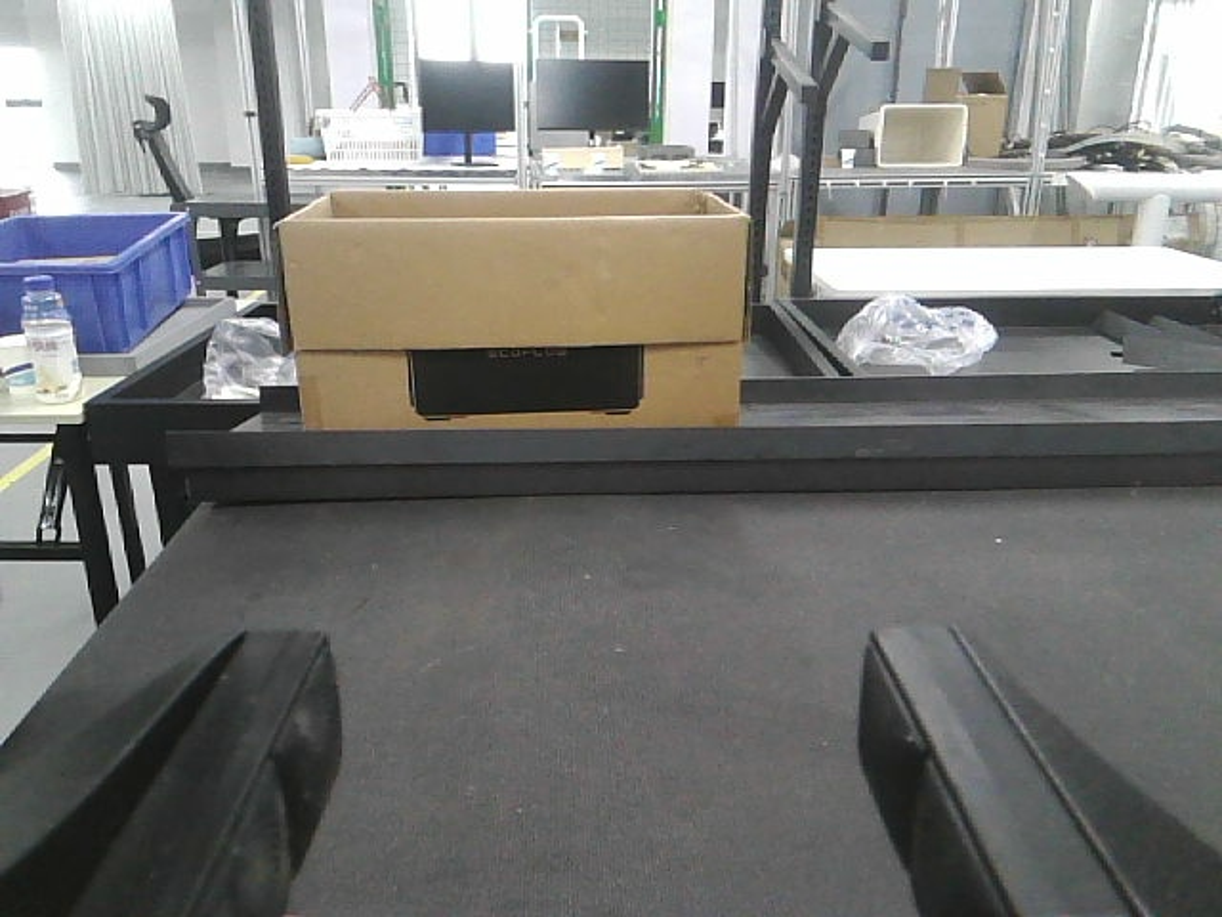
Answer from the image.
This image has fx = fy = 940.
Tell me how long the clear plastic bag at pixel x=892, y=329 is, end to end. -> 0.249m
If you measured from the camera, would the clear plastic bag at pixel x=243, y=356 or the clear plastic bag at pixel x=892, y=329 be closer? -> the clear plastic bag at pixel x=243, y=356
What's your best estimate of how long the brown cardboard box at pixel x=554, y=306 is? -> 0.440m
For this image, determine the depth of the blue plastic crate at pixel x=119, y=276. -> 1.462m
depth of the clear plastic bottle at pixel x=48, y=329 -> 1.311m
